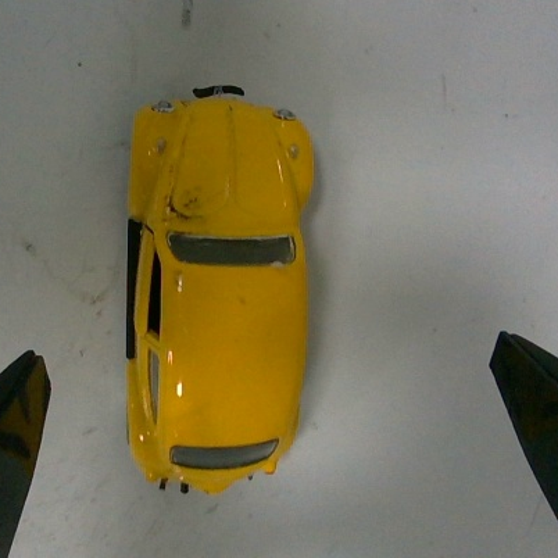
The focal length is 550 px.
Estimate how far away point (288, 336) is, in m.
0.12
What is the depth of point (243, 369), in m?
0.12
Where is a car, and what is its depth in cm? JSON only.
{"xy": [221, 163], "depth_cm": 12.7}
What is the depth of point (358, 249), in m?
0.17
